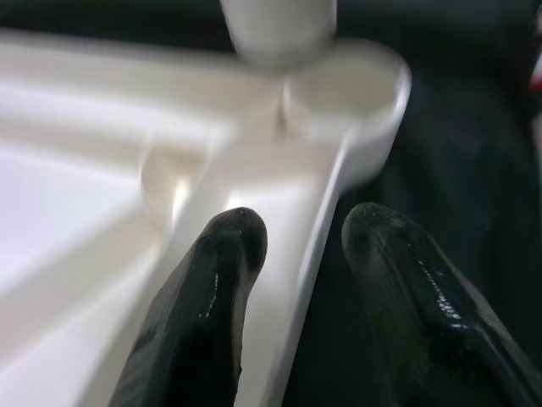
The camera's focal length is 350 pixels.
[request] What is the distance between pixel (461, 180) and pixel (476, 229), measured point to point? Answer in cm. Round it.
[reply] 3 centimetres
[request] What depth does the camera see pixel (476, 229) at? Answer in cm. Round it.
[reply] 15 centimetres
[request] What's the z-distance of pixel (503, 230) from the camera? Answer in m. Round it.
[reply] 0.15 metres
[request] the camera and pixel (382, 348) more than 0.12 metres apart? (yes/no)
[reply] No
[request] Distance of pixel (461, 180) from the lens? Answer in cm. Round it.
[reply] 16 centimetres
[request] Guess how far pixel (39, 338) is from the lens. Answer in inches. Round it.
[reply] 5 inches
